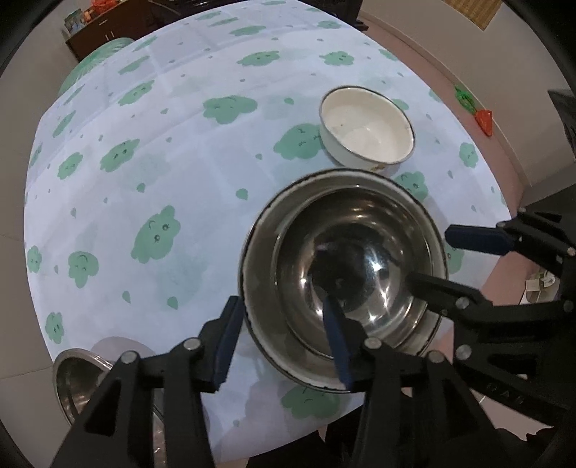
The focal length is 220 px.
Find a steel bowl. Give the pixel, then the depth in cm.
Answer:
(360,266), 16.8 cm

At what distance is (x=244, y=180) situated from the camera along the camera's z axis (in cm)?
21.2

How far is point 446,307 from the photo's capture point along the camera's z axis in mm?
84

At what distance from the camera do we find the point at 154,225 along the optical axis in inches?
7.86

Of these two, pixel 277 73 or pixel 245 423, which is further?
pixel 277 73

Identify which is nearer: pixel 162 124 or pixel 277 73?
pixel 162 124

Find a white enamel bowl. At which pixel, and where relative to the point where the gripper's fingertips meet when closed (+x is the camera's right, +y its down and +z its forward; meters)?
(367, 131), offset (0.106, -0.175, 0.099)

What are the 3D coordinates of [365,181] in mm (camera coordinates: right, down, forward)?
(62, -47, 149)

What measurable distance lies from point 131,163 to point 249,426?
322 mm

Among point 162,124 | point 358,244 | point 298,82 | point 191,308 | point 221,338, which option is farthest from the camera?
point 298,82

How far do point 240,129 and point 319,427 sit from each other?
13.00 inches

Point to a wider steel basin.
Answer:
(263, 288)

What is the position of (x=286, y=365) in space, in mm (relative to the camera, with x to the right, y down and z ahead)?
(3, 77, 127)

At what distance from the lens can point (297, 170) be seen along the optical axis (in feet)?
0.709

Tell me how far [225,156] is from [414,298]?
0.739ft

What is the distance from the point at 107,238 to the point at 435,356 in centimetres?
29.5

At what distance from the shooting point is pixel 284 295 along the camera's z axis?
0.144 metres

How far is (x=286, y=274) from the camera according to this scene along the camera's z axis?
14.9cm

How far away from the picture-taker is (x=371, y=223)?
15.9cm

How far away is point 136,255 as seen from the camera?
193 mm
